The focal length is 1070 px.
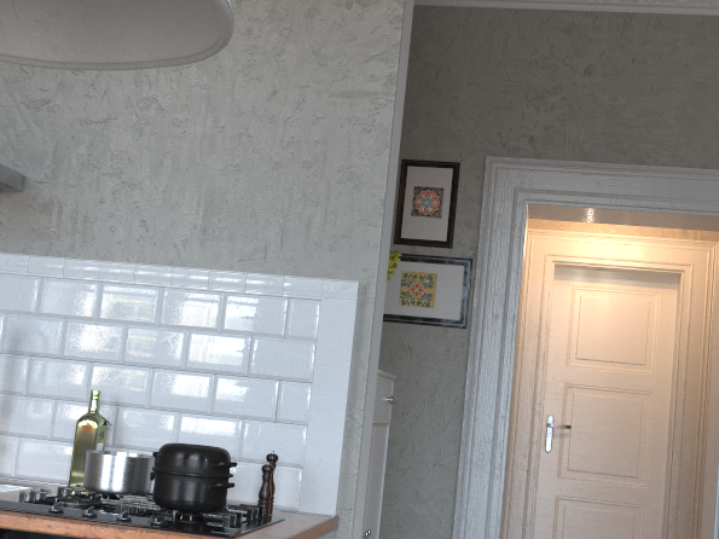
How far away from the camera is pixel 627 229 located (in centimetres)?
672

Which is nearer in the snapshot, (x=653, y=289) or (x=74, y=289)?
(x=74, y=289)

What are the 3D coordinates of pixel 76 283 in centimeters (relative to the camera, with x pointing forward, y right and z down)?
(319, -84, 4)

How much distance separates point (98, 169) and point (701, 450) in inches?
177

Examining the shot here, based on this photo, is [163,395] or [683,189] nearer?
[163,395]

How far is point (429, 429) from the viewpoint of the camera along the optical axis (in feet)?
16.3

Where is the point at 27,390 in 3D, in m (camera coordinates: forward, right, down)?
(3.17, -0.98, 0.36)

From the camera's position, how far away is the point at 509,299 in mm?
4970

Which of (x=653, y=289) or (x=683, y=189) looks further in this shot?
(x=653, y=289)

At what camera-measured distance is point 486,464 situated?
192 inches

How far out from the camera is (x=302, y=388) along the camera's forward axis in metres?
3.03

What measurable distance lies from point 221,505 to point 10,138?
1.51m

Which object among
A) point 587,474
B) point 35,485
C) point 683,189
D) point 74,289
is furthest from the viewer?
point 587,474

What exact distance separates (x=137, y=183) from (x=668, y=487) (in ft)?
14.5

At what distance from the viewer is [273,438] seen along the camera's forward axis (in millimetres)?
3021

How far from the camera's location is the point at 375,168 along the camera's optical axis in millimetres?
3132

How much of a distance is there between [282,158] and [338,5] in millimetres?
495

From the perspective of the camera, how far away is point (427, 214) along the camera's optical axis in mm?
5096

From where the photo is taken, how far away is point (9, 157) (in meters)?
3.33

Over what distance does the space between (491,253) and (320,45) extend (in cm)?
203

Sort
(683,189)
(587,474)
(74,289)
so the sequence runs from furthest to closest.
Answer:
1. (587,474)
2. (683,189)
3. (74,289)

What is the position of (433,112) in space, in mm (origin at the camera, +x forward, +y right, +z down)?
(5171, 356, -754)

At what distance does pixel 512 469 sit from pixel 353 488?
3.79 metres
